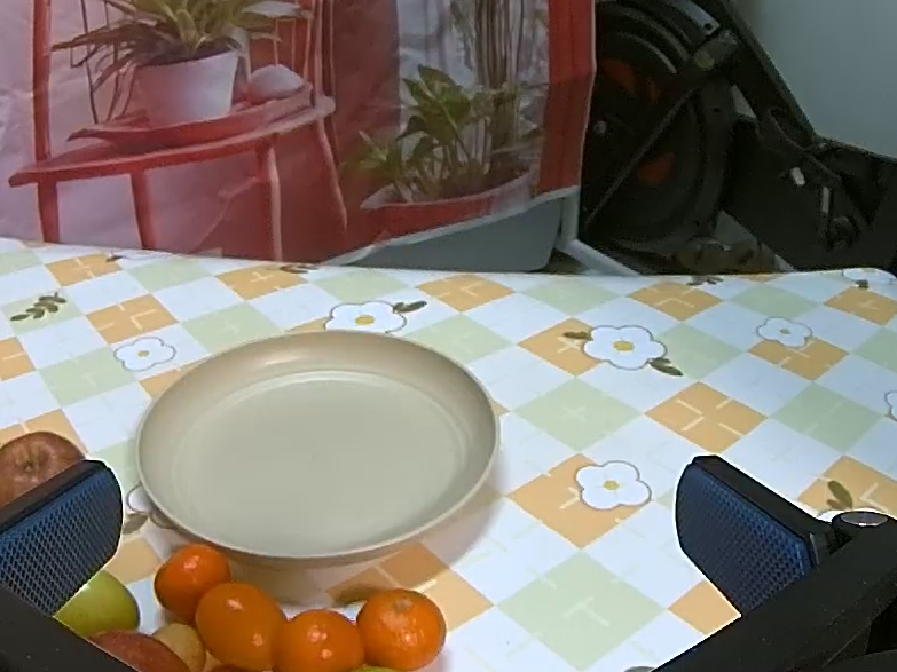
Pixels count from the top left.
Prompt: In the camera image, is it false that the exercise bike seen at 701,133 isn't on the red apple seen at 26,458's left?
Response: no

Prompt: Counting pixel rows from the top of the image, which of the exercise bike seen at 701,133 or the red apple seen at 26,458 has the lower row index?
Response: the exercise bike

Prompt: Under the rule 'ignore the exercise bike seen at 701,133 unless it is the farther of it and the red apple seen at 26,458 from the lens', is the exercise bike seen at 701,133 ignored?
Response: no

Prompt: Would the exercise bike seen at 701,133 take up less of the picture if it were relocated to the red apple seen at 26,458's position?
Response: no

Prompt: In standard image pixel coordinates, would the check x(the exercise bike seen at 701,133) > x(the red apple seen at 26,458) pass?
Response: yes

